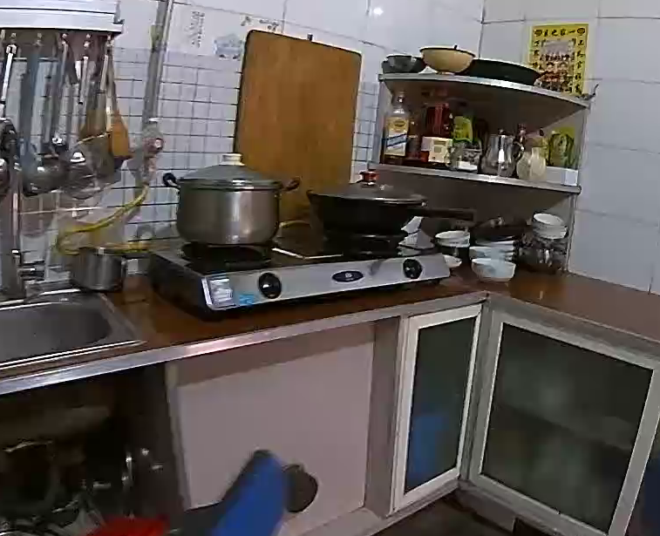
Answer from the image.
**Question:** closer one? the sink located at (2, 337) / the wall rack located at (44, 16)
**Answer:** the sink

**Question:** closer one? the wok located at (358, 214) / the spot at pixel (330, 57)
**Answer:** the wok located at (358, 214)

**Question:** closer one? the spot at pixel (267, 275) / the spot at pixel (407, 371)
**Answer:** the spot at pixel (267, 275)

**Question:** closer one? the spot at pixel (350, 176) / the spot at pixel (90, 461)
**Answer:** the spot at pixel (90, 461)

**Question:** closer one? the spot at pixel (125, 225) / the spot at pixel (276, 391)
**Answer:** the spot at pixel (276, 391)

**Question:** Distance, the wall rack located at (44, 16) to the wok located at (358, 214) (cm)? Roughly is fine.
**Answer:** 97 cm

